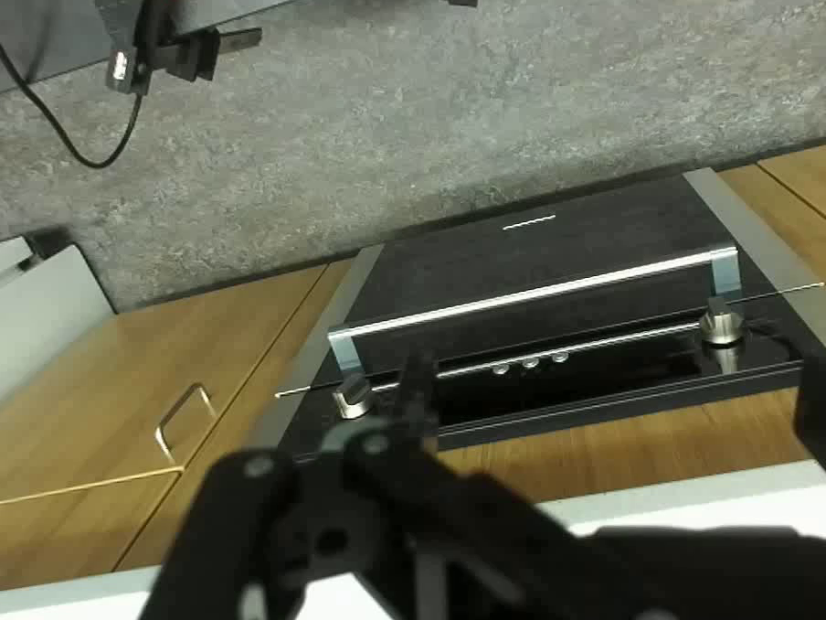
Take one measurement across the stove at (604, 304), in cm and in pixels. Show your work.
Actual span ≈ 59.1 cm
Edges: (295, 362), (807, 267)
Span in pixels = sqrt((807 - 295)^2 + (362 - 267)^2) = 521 px
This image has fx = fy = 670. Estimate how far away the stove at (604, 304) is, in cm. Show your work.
Distance from the camera = focal length * actual span / span in pixels = 670 * 59.1 / 521 = 76.0 cm
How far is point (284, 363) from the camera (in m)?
0.906
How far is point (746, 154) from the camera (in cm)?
118.4
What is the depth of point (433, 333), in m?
0.753
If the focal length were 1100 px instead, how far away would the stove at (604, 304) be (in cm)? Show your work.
Distance from the camera = focal length * actual span / span in pixels = 1100 * 59.1 / 521 = 124.8 cm
